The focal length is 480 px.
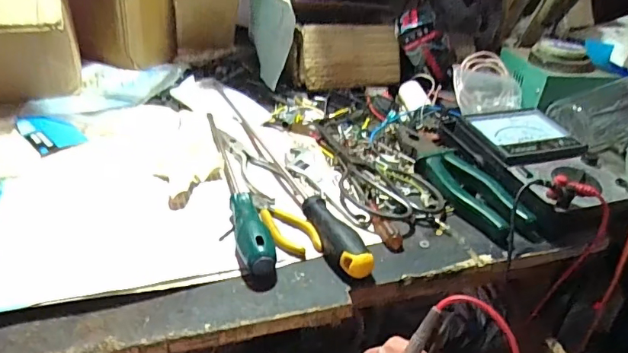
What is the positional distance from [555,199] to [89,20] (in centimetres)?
70.6

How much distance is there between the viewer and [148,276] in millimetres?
379

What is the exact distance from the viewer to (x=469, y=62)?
655mm

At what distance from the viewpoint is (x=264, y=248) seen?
386 millimetres

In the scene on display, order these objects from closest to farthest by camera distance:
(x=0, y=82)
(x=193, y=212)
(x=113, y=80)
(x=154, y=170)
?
1. (x=193, y=212)
2. (x=154, y=170)
3. (x=0, y=82)
4. (x=113, y=80)

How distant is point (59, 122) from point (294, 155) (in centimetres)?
28.9

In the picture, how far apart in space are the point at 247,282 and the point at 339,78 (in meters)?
0.360

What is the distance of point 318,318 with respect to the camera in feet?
1.206

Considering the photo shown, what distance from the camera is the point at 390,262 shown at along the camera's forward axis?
41.7cm

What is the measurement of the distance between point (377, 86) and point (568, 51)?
0.239 m

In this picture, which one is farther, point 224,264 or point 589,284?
point 589,284

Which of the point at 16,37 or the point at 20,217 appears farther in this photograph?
the point at 16,37

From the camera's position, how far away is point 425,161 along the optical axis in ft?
1.694

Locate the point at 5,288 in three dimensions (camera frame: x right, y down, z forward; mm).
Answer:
(-227, 83, 355)

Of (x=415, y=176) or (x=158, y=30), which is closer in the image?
(x=415, y=176)

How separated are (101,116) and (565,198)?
0.522 meters

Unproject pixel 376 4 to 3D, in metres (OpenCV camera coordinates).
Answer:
(0.094, -0.260, 0.728)

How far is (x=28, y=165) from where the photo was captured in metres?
0.506

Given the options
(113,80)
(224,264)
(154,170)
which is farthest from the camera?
(113,80)

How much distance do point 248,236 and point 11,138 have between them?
34.6 cm

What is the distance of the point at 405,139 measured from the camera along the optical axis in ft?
1.828

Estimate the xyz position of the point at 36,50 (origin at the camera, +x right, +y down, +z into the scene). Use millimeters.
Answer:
(-331, -150, 575)

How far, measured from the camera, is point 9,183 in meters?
0.478
